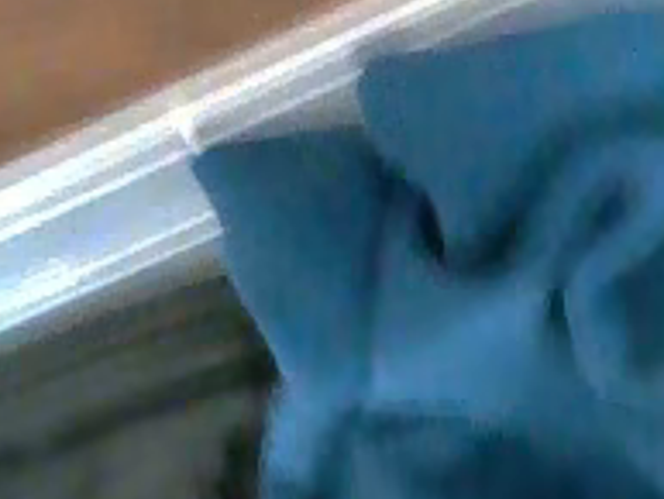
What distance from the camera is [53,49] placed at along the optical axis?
0.354 m

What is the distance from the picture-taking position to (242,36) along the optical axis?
0.335m

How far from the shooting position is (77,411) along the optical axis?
10.44 inches

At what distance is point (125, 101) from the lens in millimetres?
346

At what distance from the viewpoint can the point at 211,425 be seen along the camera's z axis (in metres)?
0.260

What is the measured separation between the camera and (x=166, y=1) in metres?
0.343

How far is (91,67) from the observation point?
35.0 cm

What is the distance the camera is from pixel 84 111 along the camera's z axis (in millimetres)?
349
